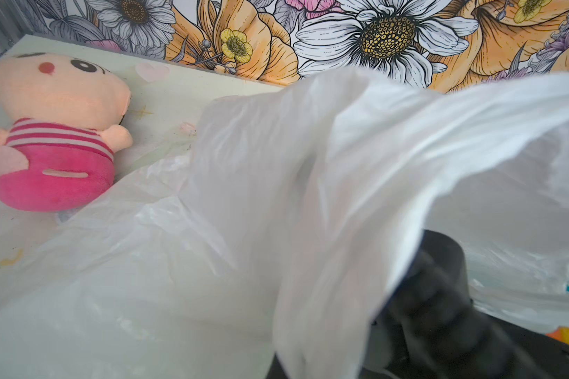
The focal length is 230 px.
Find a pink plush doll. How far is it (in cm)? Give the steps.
Pixel: (64, 99)
Endpoints: (56, 54), (56, 211)
Span in pixels = 211 − 54 = 157 px
Actual span ≈ 16.3 cm
Distance = focal length × actual span / span in pixels = 230 × 16.3 / 157 = 23.9 cm
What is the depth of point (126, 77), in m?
0.388
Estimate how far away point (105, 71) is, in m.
0.292
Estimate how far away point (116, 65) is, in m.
0.396
